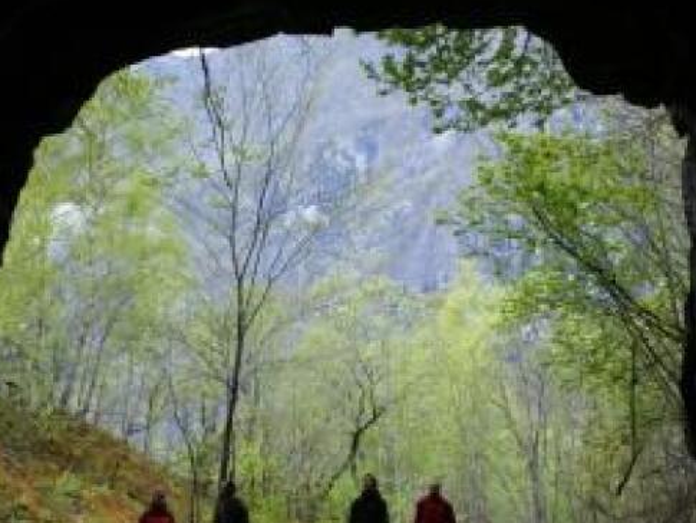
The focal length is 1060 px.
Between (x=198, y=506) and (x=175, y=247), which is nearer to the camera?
(x=198, y=506)

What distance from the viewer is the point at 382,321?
5060cm

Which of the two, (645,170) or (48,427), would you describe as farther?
(48,427)

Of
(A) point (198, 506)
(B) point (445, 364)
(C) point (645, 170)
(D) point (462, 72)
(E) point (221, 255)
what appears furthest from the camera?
(B) point (445, 364)

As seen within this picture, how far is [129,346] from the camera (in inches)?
1396

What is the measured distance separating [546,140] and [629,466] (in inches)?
336

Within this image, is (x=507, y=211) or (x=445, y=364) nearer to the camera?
(x=507, y=211)

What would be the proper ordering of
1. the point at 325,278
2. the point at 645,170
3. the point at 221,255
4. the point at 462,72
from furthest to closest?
the point at 325,278
the point at 221,255
the point at 645,170
the point at 462,72

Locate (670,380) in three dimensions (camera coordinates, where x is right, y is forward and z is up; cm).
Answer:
(599, 1977, -220)

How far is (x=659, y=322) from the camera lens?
1882cm

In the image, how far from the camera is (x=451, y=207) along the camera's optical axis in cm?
2101

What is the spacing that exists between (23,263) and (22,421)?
6.01m

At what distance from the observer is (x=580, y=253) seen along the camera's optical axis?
18.4m

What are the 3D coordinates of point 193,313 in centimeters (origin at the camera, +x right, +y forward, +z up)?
(-447, 3047, -151)

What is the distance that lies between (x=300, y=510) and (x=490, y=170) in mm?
13967

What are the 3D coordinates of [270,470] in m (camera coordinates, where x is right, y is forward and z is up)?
(-2.02, 27.66, -5.45)

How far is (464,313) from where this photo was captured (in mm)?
57760

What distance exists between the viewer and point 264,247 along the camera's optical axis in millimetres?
26441

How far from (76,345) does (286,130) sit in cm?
1214

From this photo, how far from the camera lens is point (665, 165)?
18.8 m

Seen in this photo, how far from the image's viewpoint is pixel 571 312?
64.3 feet

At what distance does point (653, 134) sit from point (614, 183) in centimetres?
117

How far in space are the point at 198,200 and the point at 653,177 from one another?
1593cm
